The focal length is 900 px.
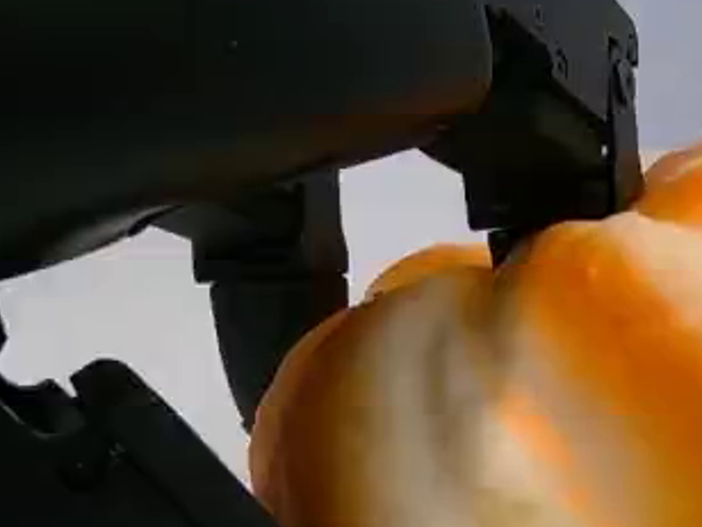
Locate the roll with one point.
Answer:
(607, 404)

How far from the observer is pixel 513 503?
0.096 m

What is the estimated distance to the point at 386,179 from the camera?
483mm

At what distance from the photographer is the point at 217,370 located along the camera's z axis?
1.100ft

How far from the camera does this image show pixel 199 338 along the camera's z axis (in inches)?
14.21

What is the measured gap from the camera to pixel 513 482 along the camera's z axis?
0.315 ft

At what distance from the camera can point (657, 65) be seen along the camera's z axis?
0.445 m

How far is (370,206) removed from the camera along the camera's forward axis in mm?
452

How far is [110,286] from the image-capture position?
16.65 inches
